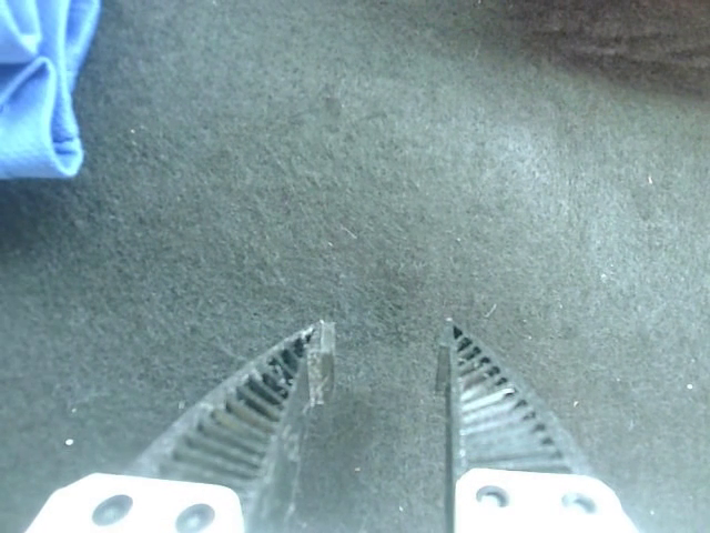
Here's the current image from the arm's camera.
**What's the distance to the surface at column 145, row 361 from the camera position?**
0.133 m

**ok so the surface at column 582, row 512 and the surface at column 490, row 380, which one is further away from the camera in this shot**
The surface at column 490, row 380

**Less than 0.28 m between the lens and the surface at column 565, row 200?**
Yes

**How far is the surface at column 470, row 274 from where the picture was taken?**
0.147 m

**Estimate how far from the lens the surface at column 169, row 388 is.**
0.133 m

**What is the Euclidean distance between the surface at column 369, row 483 and the surface at column 565, row 200?**
0.100 m

**Estimate depth: the surface at column 369, row 483.**
0.136 m

